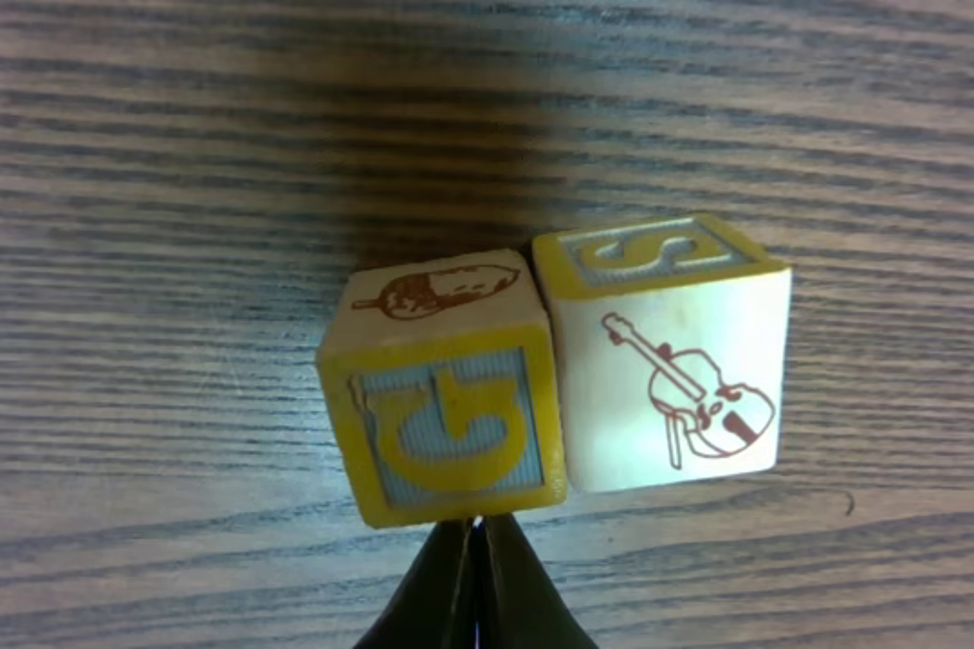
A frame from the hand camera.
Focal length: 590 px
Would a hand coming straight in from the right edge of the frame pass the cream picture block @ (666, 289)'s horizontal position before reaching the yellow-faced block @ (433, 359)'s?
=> yes
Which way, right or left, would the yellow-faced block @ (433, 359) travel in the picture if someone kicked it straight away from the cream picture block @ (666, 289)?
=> left
